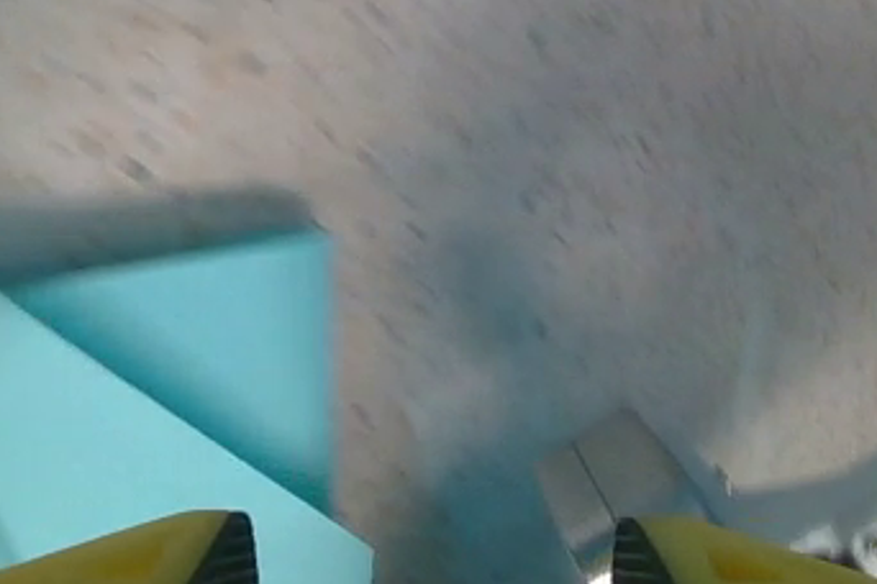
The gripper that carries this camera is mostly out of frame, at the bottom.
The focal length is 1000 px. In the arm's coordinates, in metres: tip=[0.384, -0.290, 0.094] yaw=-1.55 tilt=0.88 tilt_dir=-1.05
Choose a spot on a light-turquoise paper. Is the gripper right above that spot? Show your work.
Light-turquoise paper: pixel (80, 405)
Going straight down, the gripper lands at: (41, 385)
Error right in the picture ~ 0.006 m
Error up in the picture ~ -0.004 m
Picture right, in the arm's axes = (cos(yaw), sin(yaw)) = (cos(-1.55), sin(-1.55)) = (0.021, -1.000)
Picture up, in the arm's axes = (-sin(yaw), cos(yaw)) = (1.000, 0.021)
Move = error right * picture right + error up * picture up = 0.006 * (0.021, -1.000) + (-0.004) * (1.000, 0.021) = (-0.004, -0.006) m
New position = tip + move = (0.384, -0.290) + (-0.004, -0.006) = (0.380, -0.296) m
Length of the move = sqrt((-0.004)**2 + (-0.006)**2) = 0.007 m
Lined up (within 0.02 m)? 0.007 < 0.02, so yes
